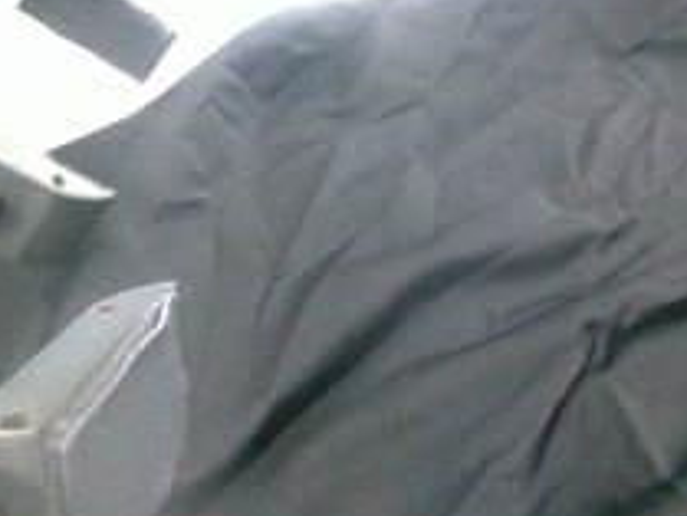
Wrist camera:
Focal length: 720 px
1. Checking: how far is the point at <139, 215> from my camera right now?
20.5 cm
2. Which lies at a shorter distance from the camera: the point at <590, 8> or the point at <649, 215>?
the point at <649, 215>
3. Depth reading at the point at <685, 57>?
22.5 cm
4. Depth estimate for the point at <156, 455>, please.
8.8 cm
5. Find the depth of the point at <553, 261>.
18.2 cm
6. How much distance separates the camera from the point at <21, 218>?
14.2 cm
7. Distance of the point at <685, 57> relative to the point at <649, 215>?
7.0 cm
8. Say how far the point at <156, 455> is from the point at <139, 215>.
12.7 cm
